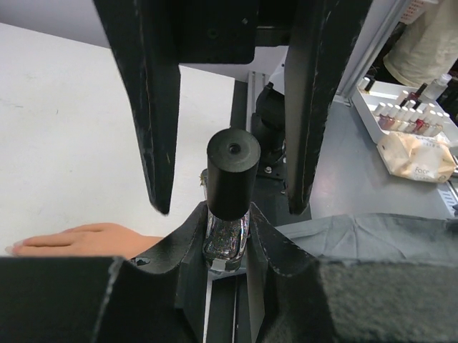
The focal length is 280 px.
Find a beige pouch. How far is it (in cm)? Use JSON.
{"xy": [411, 156], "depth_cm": 60.9}
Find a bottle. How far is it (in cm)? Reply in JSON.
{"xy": [438, 86], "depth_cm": 79.1}
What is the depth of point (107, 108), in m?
0.585
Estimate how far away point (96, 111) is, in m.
0.573
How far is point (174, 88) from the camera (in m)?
0.125
